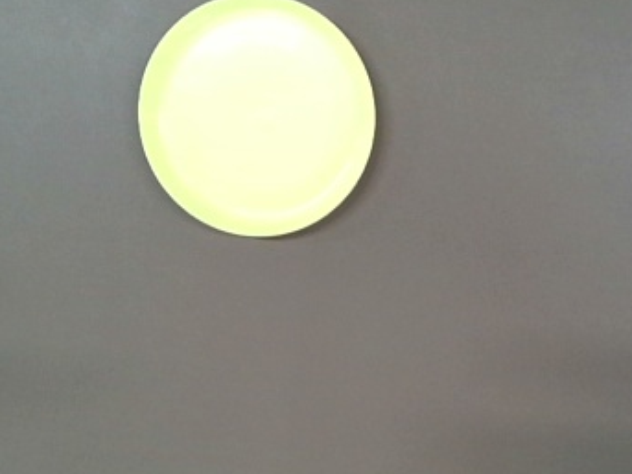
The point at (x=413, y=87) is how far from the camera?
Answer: It's about 22.5 in away.
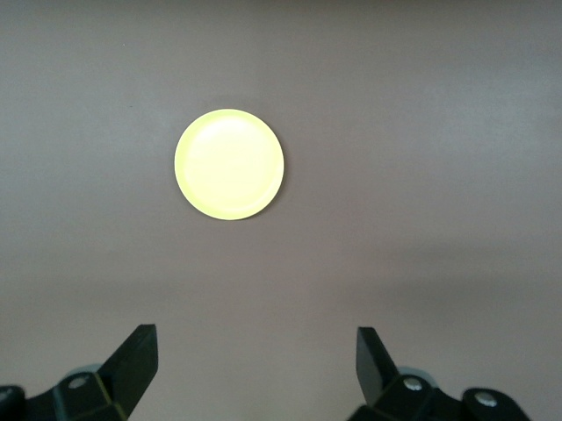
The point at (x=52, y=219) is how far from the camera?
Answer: It's about 24.3 in away.
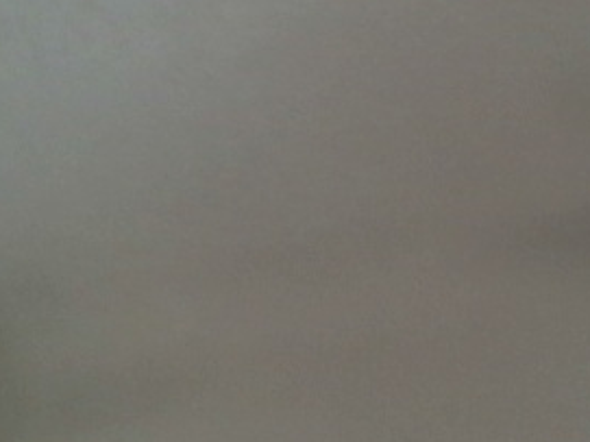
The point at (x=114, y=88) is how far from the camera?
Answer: It's about 21.7 in away.
